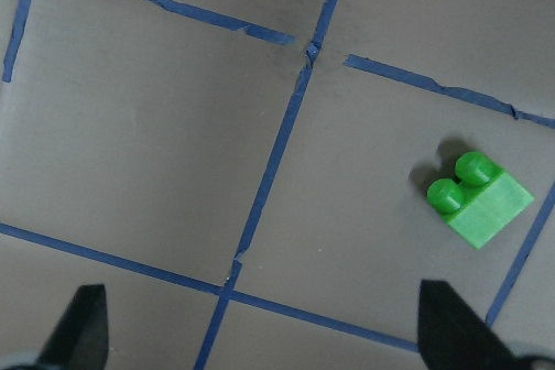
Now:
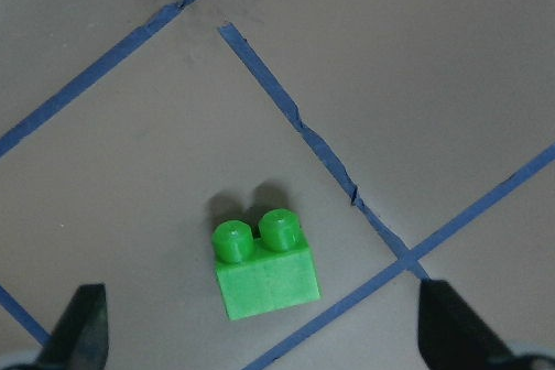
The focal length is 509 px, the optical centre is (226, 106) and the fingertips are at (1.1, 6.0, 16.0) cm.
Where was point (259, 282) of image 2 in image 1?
[483, 212]
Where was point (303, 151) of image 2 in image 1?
[455, 105]
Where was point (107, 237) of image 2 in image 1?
[354, 241]
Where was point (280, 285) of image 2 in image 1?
[499, 206]
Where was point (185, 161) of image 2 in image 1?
[376, 161]
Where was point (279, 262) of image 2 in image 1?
[488, 191]
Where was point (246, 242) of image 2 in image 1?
[455, 191]
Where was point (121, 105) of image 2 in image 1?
[310, 151]
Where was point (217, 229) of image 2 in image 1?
[428, 194]
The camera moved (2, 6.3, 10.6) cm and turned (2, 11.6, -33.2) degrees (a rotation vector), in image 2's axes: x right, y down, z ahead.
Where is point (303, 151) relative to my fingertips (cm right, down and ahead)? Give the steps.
Match in image 1: (455, 105)
Lens distortion: small
Without the rotation = (455, 105) rotated by (-2, -11.6, 33.2) degrees = (307, 212)
Shift in y = 212 - 151 = 61 px
Pixels from centre = 212 - 106 = 106 px
Depth = (focal length * move down - pixels from centre * move ahead) / shift = (509 * 6.3 - 106 * 10.6) / 61 = (3206.7 - 1123.6) / 61 = 2083.1 / 61 = 34.1 cm
Right of the camera = (x - centre x) * depth / focal length = (303 - 226) * 34.1 / 509 = 5.2 cm
Down from the camera = (y - centre y) * depth / focal length = (151 - 106) * 34.1 / 509 = 3.0 cm
From the fingertips = (right, down, depth) - fingertips = (5.2, 3.0, 34.1) - (1.1, 6.0, 16.0) = (4.1, -3.0, 18.1) cm
If I closed now, would that point be between the fingertips? no
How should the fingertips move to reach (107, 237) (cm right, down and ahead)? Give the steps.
Match in image 1: (354, 241)
Lens distortion: small
Without the rotation = (354, 241) rotated by (-2, -11.6, 33.2) degrees = (156, 277)
Shift in x = 156 - 107 = 49 px
Pixels from centre = 156 - 226 = -70 px
Depth = (focal length * move right - pixels from centre * move ahead) / shift = (509 * 2 - (-70) * 10.6) / 49 = (1018 - (-742)) / 49 = 1760 / 49 = 35.9 cm
Right of the camera = (x - centre x) * depth / focal length = (107 - 226) * 35.9 / 509 = -8.4 cm
Down from the camera = (y - centre y) * depth / focal length = (237 - 106) * 35.9 / 509 = 9.2 cm
From the fingertips = (right, down, depth) - fingertips = (-8.4, 9.2, 35.9) - (1.1, 6.0, 16.0) = (-9.5, 3.2, 19.9) cm
If I closed now, would that point be between the fingertips? no
